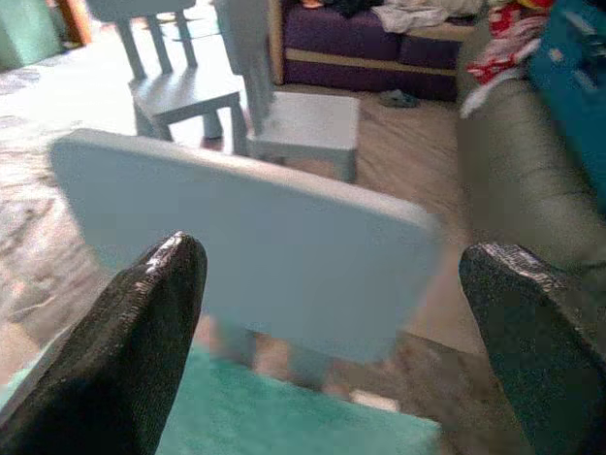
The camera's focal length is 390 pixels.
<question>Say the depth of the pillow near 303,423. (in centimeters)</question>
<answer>The pillow near 303,423 sits about 38.1 centimeters away.</answer>
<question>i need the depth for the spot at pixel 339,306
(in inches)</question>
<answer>Depth: 14.1 inches.</answer>
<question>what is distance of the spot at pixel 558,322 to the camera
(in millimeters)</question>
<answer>It's about 68 millimeters away.</answer>
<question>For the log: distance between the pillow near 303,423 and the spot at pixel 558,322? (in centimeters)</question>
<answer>Around 36.0 centimeters, point to point.</answer>
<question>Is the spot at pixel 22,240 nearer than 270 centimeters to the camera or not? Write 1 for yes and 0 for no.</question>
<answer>1</answer>
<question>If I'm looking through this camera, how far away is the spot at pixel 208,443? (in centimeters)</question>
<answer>Somewhere near 35.6 centimeters.</answer>
